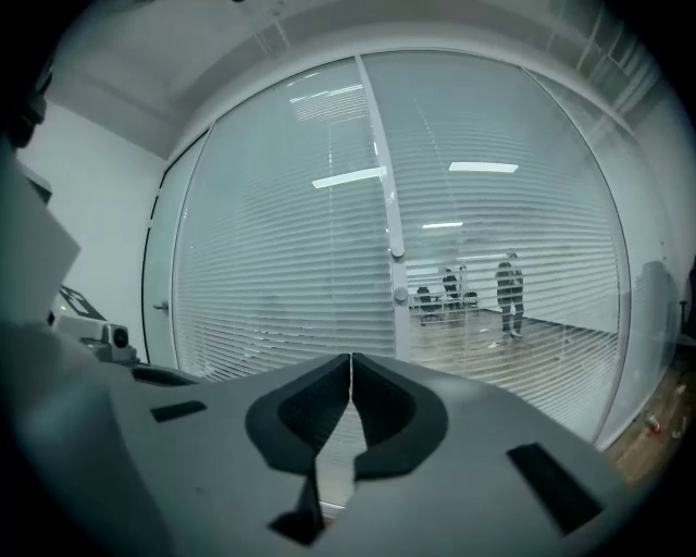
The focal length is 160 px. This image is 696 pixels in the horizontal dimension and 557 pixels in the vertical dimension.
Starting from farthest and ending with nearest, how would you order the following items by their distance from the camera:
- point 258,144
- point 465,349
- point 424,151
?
point 258,144
point 424,151
point 465,349

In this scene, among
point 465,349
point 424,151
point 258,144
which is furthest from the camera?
point 258,144

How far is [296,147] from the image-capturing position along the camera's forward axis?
0.554m

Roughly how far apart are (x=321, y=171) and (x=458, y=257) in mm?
504

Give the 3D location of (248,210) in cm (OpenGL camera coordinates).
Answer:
(-40.4, 26.6, -57.6)

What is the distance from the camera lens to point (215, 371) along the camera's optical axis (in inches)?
21.72

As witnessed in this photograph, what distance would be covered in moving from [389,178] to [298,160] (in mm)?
369

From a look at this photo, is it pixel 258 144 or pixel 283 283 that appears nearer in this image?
pixel 283 283

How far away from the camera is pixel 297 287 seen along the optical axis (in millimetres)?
478

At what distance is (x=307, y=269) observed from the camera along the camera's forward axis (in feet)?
1.561

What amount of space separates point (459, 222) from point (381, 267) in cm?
24.6

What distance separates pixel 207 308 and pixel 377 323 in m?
0.731

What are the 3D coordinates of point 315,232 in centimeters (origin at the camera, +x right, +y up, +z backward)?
(-10.0, 13.4, -48.2)

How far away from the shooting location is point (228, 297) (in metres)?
0.556

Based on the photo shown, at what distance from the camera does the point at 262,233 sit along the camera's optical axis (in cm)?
54.0

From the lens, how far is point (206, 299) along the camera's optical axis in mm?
600

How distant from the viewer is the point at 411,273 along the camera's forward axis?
0.390 metres

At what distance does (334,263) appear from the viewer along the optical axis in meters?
0.455

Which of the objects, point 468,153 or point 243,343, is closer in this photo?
point 468,153

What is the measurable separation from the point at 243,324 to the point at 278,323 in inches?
6.74

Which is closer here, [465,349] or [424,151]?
[465,349]

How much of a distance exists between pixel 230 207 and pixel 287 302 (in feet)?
1.786

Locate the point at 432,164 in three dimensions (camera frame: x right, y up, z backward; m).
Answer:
(0.254, 0.341, -0.413)
